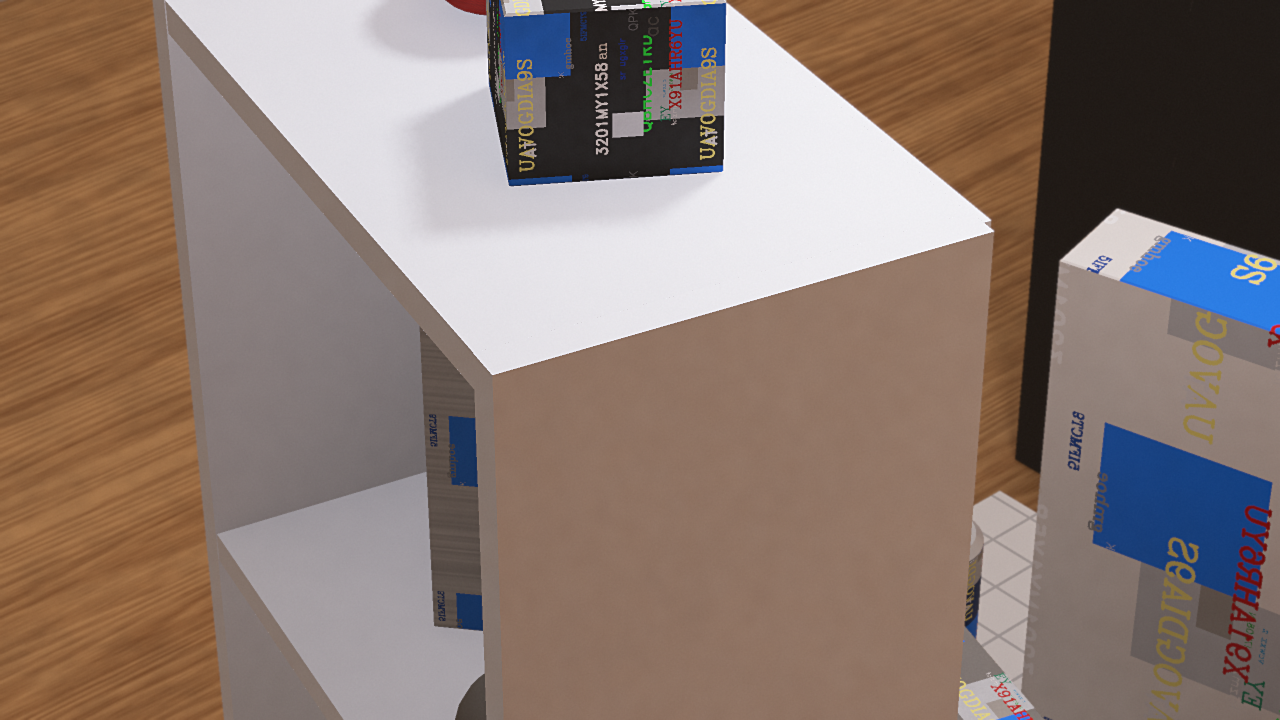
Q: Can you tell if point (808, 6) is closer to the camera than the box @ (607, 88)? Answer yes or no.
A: No.
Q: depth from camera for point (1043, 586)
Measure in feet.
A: Roughly 4.8 feet.
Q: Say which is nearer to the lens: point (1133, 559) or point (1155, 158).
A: Point (1133, 559).
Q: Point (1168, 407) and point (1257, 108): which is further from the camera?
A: Point (1257, 108).
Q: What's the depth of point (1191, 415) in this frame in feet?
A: Roughly 4.5 feet.
